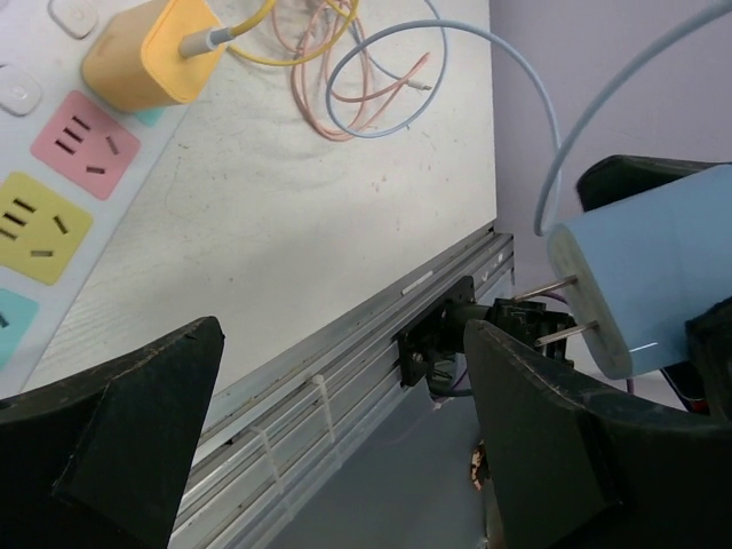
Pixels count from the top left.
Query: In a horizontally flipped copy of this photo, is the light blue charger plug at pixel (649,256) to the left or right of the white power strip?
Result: Left.
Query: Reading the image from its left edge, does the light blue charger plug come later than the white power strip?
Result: Yes.
